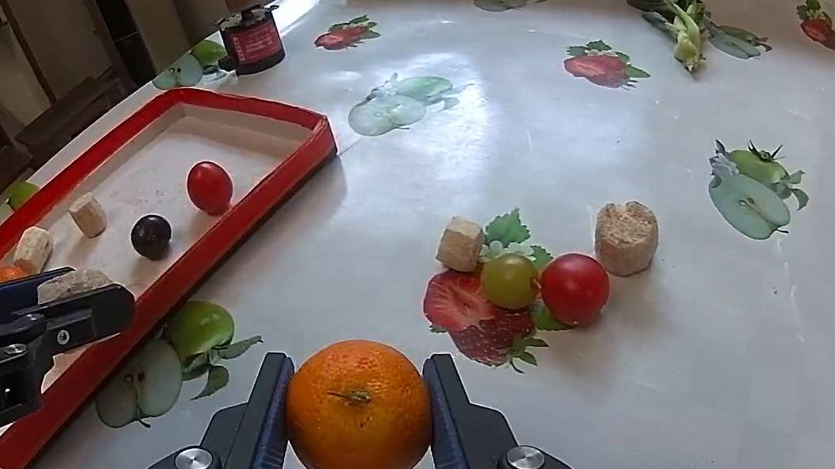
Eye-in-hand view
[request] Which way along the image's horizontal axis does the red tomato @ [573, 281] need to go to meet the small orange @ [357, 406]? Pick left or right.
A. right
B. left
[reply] B
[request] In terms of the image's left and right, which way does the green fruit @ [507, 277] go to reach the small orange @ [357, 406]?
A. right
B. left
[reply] B
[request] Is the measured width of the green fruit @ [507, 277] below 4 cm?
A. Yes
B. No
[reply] A
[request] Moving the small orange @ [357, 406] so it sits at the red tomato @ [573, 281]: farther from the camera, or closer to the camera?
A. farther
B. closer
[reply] A
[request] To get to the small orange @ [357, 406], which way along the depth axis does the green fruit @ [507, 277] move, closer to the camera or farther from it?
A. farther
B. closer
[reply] B
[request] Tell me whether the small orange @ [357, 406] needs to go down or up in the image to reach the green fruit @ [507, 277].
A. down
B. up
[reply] B
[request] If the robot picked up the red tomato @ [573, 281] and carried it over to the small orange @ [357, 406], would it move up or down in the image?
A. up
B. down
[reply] B
